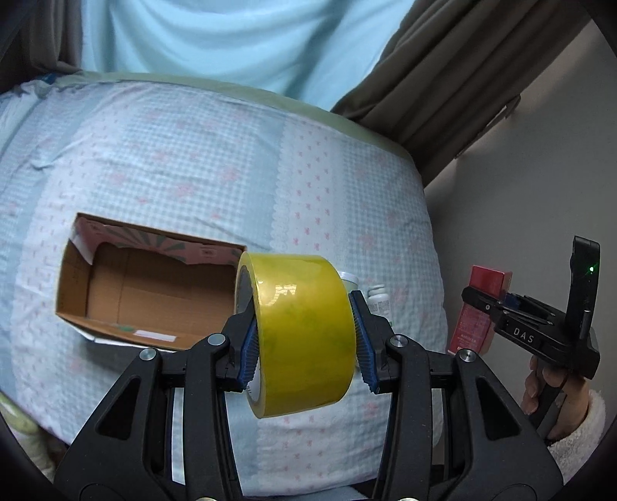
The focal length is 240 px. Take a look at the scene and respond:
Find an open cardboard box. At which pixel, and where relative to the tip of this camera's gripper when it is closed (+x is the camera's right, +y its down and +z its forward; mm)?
[154, 289], offset (-277, 61, 225)

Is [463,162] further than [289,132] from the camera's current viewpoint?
Yes

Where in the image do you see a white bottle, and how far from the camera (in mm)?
(380,303), 479 mm

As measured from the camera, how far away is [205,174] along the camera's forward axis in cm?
48.0

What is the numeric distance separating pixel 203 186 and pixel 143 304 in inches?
10.78

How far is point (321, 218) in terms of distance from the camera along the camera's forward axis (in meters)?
0.552

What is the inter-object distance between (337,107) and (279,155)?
39.8 centimetres

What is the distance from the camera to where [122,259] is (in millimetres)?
343

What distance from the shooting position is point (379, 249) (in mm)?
581

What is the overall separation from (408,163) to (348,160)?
29.8 centimetres

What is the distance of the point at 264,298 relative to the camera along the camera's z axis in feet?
0.285

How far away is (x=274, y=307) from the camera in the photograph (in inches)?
3.38

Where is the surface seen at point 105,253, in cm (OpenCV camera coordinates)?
(-38.9, 3.2, 32.9)

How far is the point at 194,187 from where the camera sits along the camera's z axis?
18.04 inches

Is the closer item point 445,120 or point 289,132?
point 289,132

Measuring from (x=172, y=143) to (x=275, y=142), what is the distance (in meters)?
0.267

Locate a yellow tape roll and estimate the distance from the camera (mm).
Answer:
(303,332), 85 mm

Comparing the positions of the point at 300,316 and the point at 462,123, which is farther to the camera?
the point at 462,123

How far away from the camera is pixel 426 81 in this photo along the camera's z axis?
556mm

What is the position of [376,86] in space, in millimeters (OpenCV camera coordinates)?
(220, -491, 641)

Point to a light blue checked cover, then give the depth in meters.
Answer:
(193, 174), 0.468 meters
